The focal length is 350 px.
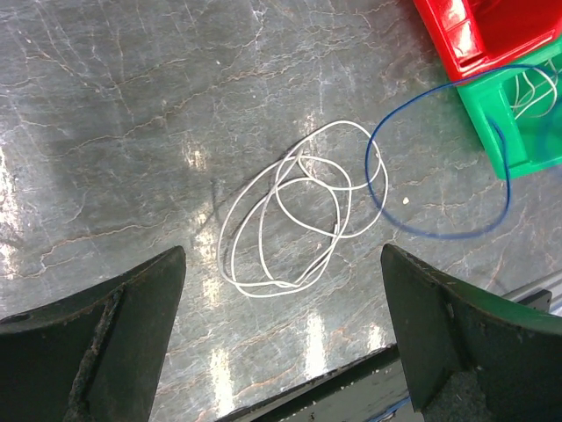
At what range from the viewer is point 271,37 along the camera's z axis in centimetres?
21.3

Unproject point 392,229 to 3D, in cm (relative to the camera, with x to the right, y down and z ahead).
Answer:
(9.5, 1.6, 30.9)

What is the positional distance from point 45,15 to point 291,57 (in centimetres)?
13.2

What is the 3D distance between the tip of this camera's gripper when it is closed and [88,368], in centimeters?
8.6

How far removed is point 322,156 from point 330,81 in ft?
0.172

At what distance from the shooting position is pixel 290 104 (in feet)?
0.753

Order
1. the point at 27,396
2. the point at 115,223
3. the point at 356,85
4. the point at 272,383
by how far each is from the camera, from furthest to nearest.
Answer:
the point at 272,383 > the point at 356,85 > the point at 115,223 > the point at 27,396

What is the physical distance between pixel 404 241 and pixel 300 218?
12.2 cm

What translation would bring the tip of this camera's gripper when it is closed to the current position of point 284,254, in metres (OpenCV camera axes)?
(0.001, 0.012, 0.106)

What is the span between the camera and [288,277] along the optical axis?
0.261m

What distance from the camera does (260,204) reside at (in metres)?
0.235

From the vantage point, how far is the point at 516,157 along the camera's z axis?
31.2cm

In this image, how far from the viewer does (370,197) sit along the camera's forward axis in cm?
28.5

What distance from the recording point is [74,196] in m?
0.178

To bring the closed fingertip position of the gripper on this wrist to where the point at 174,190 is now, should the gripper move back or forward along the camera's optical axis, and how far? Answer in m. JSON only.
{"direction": "forward", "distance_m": 0.055}

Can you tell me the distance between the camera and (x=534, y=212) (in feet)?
1.440

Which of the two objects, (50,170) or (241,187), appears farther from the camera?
(241,187)

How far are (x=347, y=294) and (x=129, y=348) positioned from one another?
8.90 inches

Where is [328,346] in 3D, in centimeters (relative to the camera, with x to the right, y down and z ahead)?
(3.8, 11.8, 30.1)

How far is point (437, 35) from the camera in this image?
0.243 m

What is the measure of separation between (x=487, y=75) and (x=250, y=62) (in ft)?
0.593

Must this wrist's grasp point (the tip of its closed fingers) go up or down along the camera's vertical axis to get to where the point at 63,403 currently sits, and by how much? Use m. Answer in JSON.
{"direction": "down", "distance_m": 0.021}

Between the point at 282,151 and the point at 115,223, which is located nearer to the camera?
the point at 115,223

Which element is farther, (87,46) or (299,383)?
(299,383)

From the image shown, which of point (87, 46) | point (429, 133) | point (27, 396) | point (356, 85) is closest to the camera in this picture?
point (27, 396)

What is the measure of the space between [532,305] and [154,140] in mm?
538

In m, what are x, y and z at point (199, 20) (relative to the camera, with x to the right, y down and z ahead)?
(-0.048, -0.107, 0.190)
